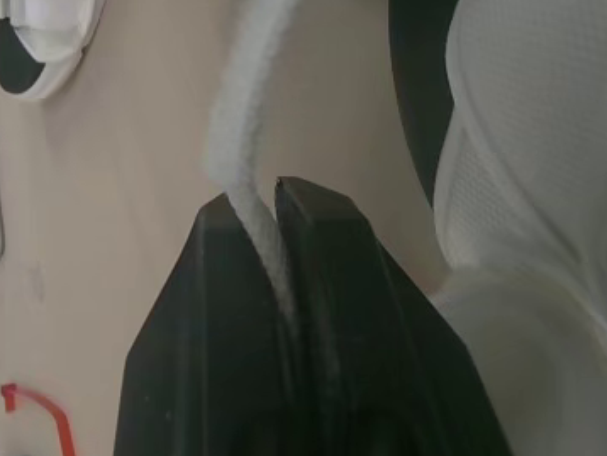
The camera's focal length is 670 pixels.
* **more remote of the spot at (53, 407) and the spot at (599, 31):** spot at (53, 407)
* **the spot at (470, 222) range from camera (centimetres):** 12
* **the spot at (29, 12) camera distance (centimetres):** 31
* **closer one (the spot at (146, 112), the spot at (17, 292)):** spot at (146, 112)
